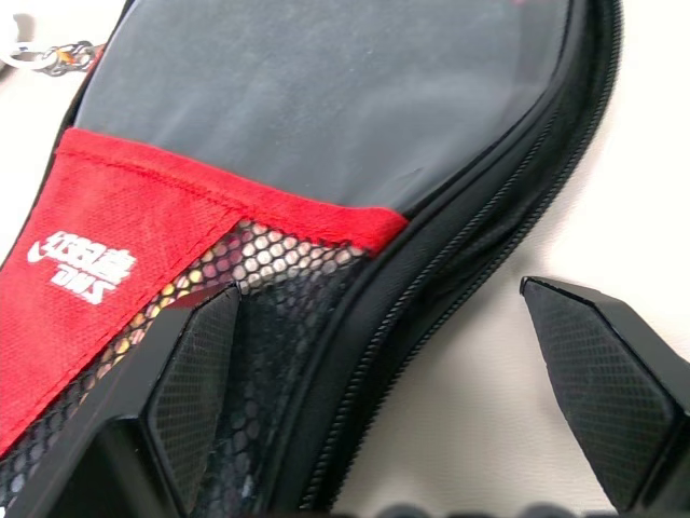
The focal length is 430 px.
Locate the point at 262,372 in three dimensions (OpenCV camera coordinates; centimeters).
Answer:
(-1.6, 2.4, 8.9)

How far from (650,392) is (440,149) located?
0.217 ft

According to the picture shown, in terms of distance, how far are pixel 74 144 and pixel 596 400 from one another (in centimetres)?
15.9

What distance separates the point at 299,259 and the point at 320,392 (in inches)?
1.22

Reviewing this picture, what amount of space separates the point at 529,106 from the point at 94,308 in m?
0.123

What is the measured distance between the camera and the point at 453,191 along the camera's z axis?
0.099 metres

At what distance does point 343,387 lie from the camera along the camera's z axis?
0.279ft

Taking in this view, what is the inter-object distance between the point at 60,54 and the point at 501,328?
0.257 metres

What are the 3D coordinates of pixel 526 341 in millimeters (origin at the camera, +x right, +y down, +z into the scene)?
(47, 21, 106)

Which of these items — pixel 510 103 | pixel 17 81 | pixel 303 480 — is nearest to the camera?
pixel 303 480

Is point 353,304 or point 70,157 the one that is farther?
point 70,157

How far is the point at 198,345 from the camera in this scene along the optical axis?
0.074 metres

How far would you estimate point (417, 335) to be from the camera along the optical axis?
0.324ft

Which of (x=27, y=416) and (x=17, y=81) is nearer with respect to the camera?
(x=27, y=416)

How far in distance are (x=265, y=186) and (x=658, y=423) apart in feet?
0.297

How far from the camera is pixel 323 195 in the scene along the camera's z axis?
101mm

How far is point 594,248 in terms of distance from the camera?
10.8 cm

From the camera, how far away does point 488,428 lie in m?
0.101

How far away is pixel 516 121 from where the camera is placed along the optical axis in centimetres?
10.8

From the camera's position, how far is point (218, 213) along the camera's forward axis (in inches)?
4.36

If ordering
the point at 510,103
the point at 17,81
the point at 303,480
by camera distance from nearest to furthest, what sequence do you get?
the point at 303,480 → the point at 510,103 → the point at 17,81

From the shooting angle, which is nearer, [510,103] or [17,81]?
[510,103]

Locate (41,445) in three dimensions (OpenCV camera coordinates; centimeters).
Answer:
(-7.0, 4.4, 9.8)
